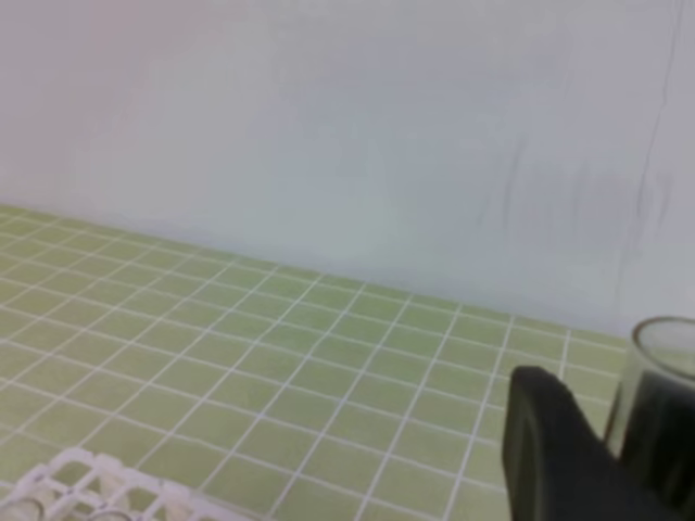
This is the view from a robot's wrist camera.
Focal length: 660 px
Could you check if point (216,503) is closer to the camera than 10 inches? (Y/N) N
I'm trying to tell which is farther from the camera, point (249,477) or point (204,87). point (204,87)
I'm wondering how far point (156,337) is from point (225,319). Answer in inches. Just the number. 2.5
